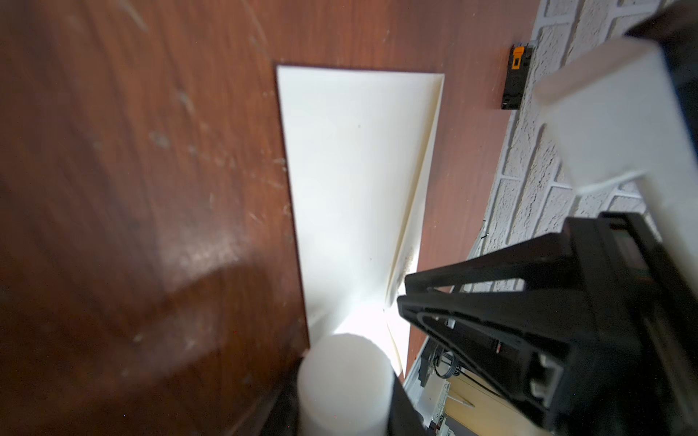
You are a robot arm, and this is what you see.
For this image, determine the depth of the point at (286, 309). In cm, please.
around 7.9 centimeters

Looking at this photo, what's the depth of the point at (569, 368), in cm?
around 8.8 centimeters

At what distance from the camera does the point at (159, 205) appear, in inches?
around 1.7 inches

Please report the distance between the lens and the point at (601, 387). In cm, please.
around 8.9 centimeters

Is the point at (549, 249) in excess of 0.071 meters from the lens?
yes

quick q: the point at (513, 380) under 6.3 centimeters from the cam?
no

